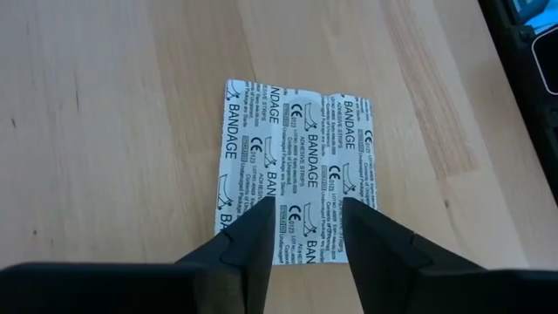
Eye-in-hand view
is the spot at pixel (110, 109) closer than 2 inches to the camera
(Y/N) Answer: N
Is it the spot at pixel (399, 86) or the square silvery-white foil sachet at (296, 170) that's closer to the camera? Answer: The square silvery-white foil sachet at (296, 170)
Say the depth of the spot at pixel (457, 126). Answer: 7.1 inches
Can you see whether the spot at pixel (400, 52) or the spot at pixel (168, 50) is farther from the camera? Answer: The spot at pixel (400, 52)
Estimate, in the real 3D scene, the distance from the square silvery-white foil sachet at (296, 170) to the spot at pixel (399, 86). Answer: 3.5 inches
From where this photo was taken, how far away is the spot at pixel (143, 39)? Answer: 5.5 inches
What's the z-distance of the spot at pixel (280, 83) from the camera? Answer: 6.1 inches
